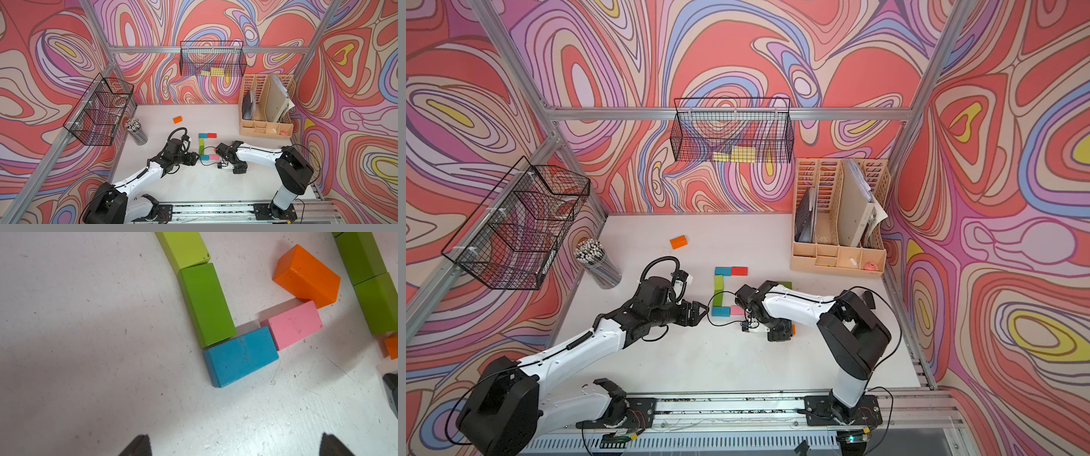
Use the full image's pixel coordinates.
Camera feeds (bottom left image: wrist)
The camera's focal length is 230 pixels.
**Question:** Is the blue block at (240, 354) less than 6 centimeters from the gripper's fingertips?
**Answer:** no

